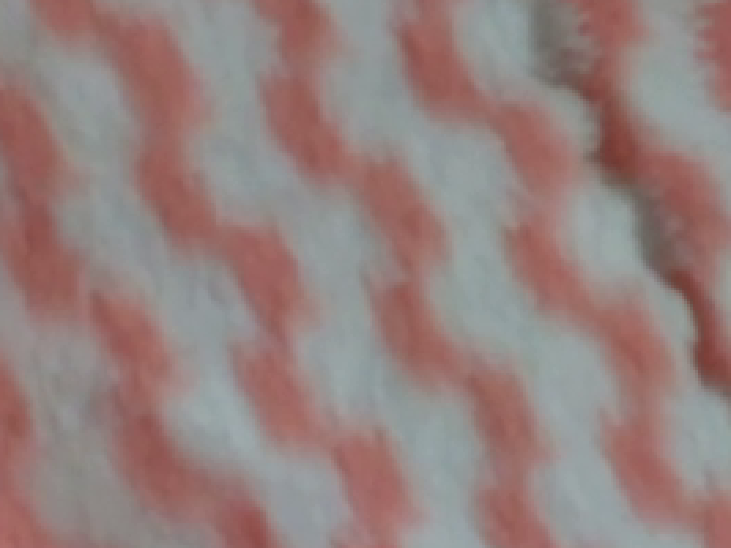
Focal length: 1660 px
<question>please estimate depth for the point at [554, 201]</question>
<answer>16.4 cm</answer>
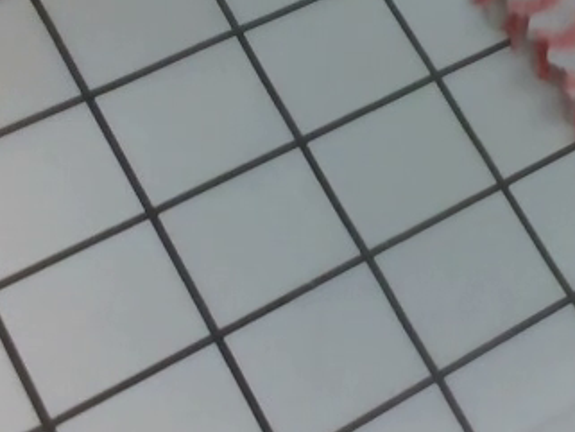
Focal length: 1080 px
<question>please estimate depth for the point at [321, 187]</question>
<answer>32.5 cm</answer>
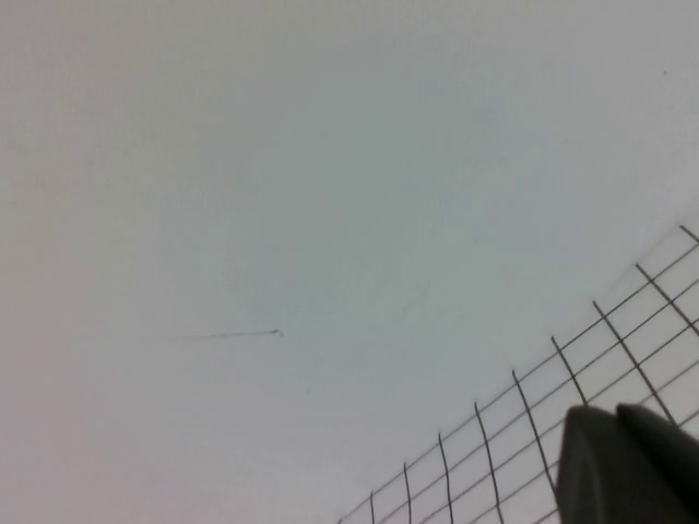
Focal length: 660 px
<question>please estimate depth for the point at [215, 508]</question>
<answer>58.8 cm</answer>
